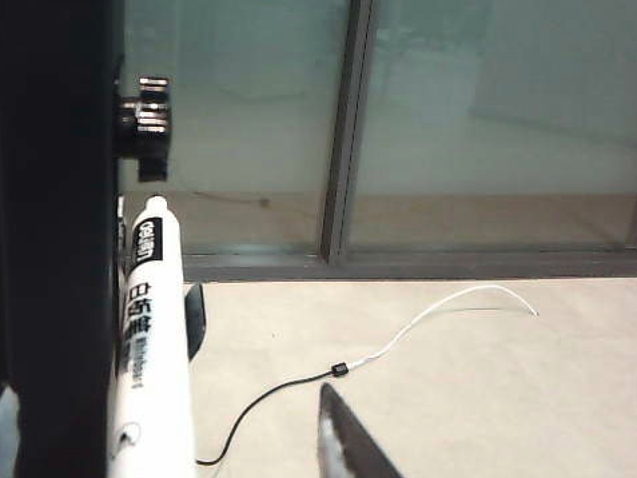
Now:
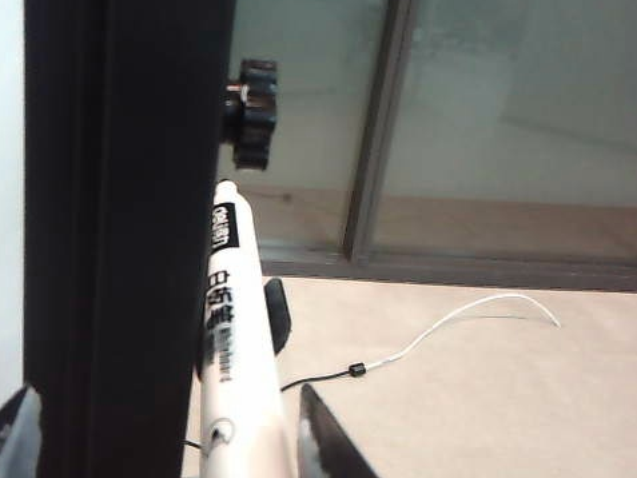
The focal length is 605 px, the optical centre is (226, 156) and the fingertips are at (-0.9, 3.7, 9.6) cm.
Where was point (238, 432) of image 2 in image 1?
[143, 434]
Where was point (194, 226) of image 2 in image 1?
[94, 238]
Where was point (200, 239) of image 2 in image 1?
[102, 251]
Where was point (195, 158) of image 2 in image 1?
[90, 173]
